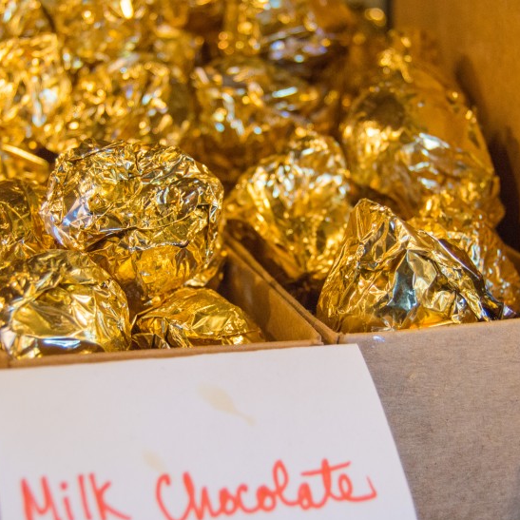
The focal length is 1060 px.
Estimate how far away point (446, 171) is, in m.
0.344
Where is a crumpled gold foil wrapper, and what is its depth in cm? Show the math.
Location: (400, 279)
Opposite edges: (333, 268), (511, 311)
Span in the image = √((511 - 333)² + (311 - 268)²) = 183 px
True span ≈ 5.1 cm
Depth = focal length × true span / span in the image = 1060 × 5.1 / 183 = 29.5 cm
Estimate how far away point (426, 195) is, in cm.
34.6
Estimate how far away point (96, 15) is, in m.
0.385
